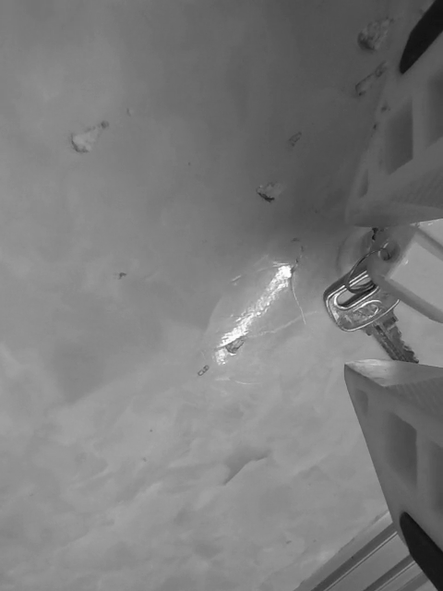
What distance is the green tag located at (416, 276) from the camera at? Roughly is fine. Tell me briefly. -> Roughly 12 centimeters from the viewpoint.
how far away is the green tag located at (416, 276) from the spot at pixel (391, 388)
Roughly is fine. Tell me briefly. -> Estimated: 7 centimeters.
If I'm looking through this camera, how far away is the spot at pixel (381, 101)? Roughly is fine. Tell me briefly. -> Somewhere near 7 centimeters.
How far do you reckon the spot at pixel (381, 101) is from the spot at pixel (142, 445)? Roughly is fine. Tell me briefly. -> approx 14 centimeters
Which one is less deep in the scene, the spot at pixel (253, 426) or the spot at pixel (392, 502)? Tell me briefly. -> The spot at pixel (392, 502) is nearer.
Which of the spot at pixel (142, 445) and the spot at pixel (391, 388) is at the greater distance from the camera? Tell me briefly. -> I think the spot at pixel (142, 445).
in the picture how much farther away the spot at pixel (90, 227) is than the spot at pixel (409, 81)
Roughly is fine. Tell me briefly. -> About 5 centimeters.
